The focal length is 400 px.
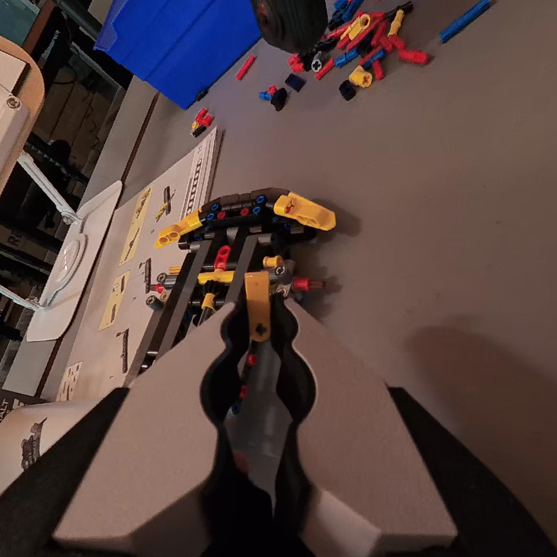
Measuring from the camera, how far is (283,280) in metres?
0.207

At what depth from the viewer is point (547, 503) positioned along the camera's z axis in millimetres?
111

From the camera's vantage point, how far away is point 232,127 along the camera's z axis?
0.387 meters

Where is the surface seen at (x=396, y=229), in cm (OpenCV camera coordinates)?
(5.6, -2.1, 20.2)

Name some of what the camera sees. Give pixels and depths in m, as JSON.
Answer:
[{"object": "lens", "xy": [270, 16], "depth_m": 0.245}, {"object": "blue bin", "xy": [191, 7], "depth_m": 0.406}, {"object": "grey table", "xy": [482, 236], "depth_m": 0.170}]

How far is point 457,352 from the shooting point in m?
0.151

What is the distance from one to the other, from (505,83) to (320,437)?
19.2 cm

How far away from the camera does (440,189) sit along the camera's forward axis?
19.6cm

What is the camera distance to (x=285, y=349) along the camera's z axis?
0.110 m

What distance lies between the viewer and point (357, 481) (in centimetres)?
6.8

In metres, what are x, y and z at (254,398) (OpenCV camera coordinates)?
(-0.013, 0.066, 0.209)

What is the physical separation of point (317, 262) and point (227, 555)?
0.153m

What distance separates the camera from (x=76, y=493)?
6.4cm
